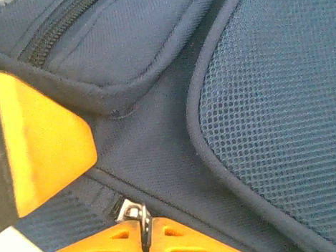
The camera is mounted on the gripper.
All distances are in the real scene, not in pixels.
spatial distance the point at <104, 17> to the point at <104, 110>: 0.036 metres
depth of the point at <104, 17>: 0.109 metres
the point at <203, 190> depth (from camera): 0.112 metres
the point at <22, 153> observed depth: 0.062 metres
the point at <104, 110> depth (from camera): 0.107 metres
